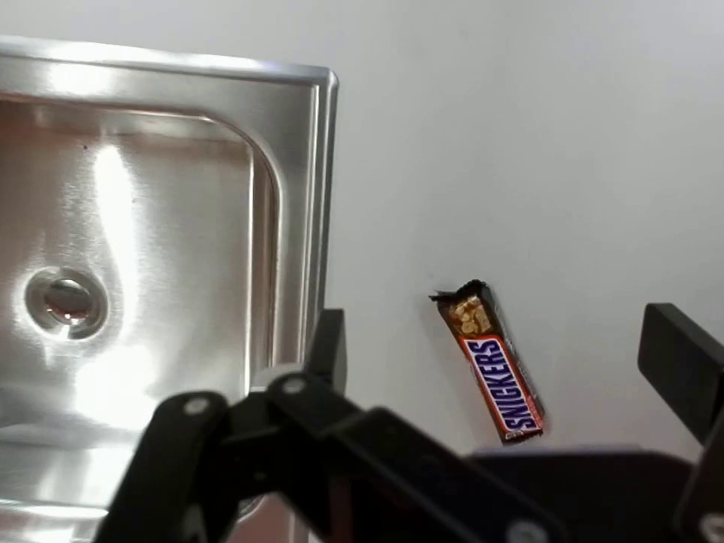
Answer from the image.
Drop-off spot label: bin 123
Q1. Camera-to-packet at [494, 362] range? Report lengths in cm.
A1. Approx. 34.4 cm.

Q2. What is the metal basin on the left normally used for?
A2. Washing things with water

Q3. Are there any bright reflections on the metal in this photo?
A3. Yes, several bright reflections

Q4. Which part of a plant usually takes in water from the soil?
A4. The roots

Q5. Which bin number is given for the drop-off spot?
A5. Bin 123

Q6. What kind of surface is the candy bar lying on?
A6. It is lying on a plain, pale grey or white surface.

